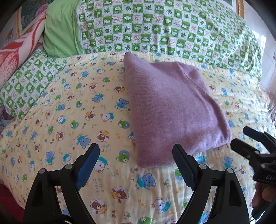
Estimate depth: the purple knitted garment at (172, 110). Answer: ~18.4 cm
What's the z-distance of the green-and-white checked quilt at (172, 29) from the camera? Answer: ~30.5 cm
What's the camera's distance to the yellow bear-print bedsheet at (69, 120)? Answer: ~24.7 cm
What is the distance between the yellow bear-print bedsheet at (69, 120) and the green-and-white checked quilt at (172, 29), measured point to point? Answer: ~49.2 cm
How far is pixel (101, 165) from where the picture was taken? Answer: ~18.3 cm
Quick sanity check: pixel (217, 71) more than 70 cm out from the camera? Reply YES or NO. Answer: NO
